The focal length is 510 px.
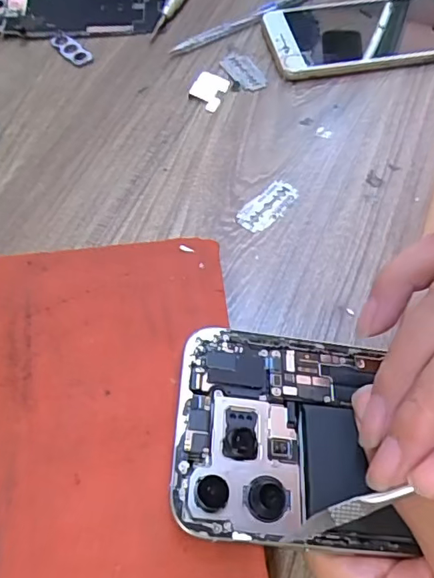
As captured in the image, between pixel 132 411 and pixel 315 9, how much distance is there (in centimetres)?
35.3

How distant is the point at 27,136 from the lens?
341mm

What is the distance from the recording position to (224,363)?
19.6cm

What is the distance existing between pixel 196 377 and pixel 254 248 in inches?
4.49

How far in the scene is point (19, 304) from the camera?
0.219 metres

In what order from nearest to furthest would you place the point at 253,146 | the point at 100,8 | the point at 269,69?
the point at 253,146 → the point at 269,69 → the point at 100,8

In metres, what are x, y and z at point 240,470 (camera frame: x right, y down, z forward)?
(0.008, 0.063, 0.174)

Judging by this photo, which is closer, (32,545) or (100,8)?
(32,545)

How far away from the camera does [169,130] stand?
13.41 inches

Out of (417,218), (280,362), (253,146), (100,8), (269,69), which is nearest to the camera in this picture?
(280,362)

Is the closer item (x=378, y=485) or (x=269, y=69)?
(x=378, y=485)

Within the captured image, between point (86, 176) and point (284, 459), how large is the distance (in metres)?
0.218

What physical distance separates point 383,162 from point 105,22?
0.247 m

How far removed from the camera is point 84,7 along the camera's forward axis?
1.374 feet

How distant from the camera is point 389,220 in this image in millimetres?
295

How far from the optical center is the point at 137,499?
0.576 ft

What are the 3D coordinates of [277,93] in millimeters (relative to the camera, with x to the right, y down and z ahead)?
(42, -135, 358)

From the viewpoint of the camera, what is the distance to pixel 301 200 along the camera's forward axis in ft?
0.996

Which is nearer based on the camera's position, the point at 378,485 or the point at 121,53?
the point at 378,485

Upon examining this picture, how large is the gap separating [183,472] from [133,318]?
0.072m

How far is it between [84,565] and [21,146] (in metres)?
0.265

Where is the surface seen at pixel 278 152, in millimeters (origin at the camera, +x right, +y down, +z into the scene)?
(39, -87, 325)

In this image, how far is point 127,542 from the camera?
169mm
